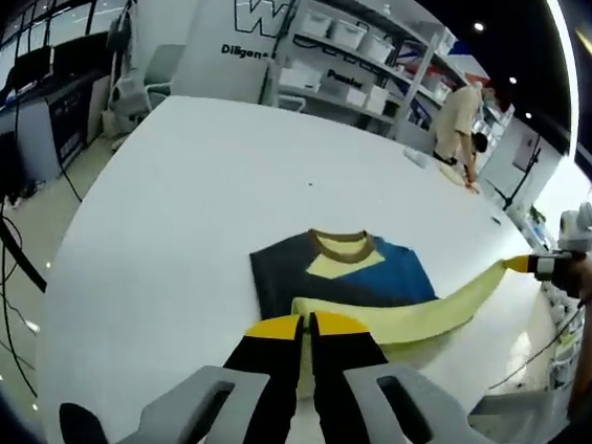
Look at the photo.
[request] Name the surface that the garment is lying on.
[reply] A white table
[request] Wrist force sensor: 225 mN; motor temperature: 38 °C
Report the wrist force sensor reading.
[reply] The wrist force sensor reads 225 mN.
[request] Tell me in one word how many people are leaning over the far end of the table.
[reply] One
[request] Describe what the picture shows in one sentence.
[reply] A robot gripper with yellow-tipped fingers is over a dark, blue and yellow shirt on a white table, while another gripper holds the shirt at the right and a person bends over the table in the background.
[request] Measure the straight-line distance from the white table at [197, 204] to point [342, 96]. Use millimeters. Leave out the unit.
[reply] 2359
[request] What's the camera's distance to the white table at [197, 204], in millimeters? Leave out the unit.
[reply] 357
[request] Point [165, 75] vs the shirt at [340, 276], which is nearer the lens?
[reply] shirt at [340, 276]
